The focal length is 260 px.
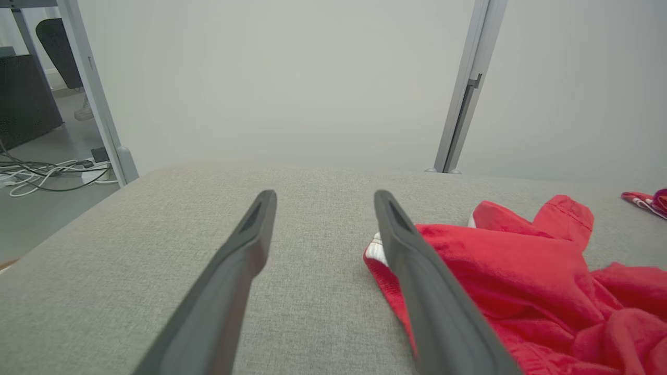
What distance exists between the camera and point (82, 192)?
1015 millimetres

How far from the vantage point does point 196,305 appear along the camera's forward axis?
6.0 cm

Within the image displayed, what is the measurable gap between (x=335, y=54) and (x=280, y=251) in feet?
1.74

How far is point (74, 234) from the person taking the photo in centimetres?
28.6

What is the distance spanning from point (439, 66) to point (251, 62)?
1.536 ft

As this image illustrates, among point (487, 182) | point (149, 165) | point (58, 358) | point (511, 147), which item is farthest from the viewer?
point (149, 165)

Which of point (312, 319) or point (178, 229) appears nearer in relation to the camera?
point (312, 319)

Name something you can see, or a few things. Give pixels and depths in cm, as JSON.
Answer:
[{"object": "garment", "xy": [521, 282], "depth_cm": 16.9}]

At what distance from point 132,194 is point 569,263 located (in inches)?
19.91

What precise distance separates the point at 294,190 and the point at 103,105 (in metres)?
0.78

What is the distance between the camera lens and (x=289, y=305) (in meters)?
0.21

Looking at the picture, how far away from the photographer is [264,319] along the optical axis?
0.20 metres

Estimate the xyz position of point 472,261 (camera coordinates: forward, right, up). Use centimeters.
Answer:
(17.8, 9.7, -5.6)

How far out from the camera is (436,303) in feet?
0.20

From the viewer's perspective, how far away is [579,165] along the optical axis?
70.5cm

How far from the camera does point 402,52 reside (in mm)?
607

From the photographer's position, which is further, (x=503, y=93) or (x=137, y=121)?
(x=137, y=121)

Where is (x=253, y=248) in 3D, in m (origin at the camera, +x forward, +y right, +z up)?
(0.080, -0.025, -0.021)
